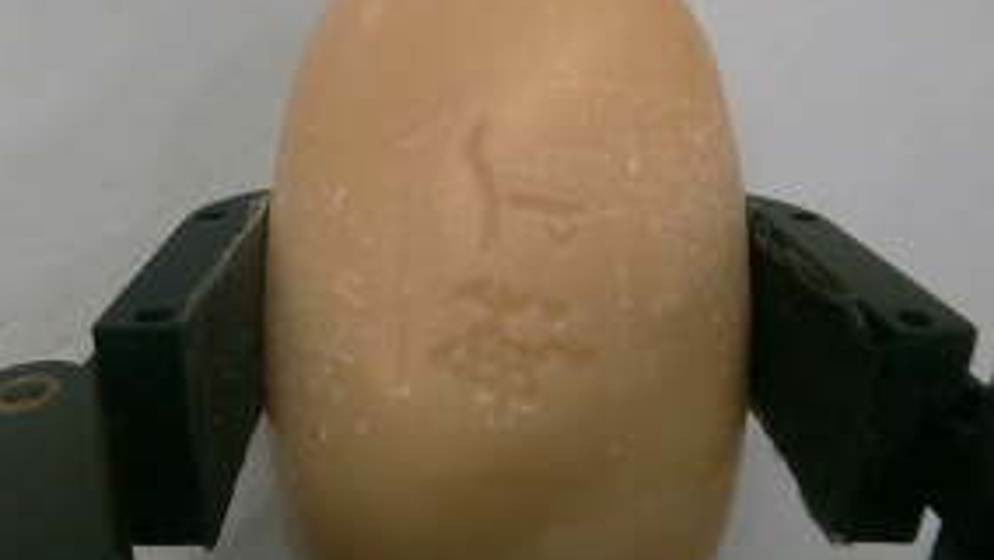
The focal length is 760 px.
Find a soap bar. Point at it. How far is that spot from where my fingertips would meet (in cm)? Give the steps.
Where the fingertips would meet: at (485, 233), depth ≈ 10.8 cm
Soap bar: at (509, 278), depth ≈ 7.9 cm
Forward = object depth - fingertip depth = 7.9 - 10.8 = -2.9 cm
Right of the fingertips ≈ 0.1 cm
Down from the fingertips ≈ 0.6 cm
Distance = √(forward² + right² + down²) = √((-2.9)² + 0.1² + 0.6²) = 3.0 cm
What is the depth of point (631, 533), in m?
0.081
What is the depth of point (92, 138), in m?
0.127
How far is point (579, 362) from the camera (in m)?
0.079
